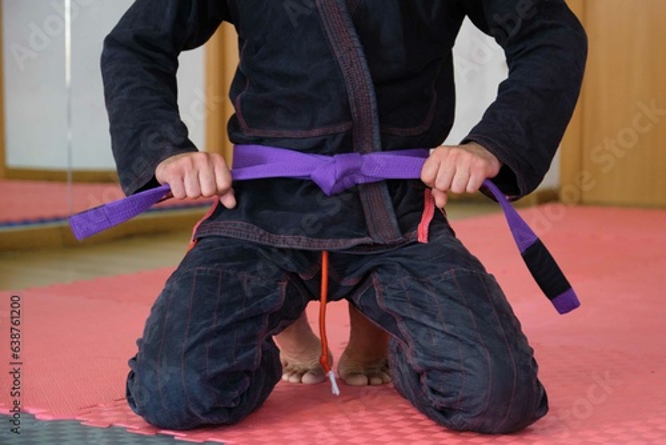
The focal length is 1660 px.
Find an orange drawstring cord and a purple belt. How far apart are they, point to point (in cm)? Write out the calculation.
Orange drawstring cord: at (324, 324), depth ≈ 213.6 cm
Purple belt: at (337, 181), depth ≈ 210.1 cm
Difference in the image plane ≈ 18.4 cm
Depth difference = 213.6 − 210.1 = 3.5 cm
Straight-line distance = √(difference in the image plane² + depth difference²) = √(18.4² + 3.5²) = 18.7 cm
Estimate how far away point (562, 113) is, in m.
2.108
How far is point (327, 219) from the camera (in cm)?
211.9
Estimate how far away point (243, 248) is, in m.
2.108
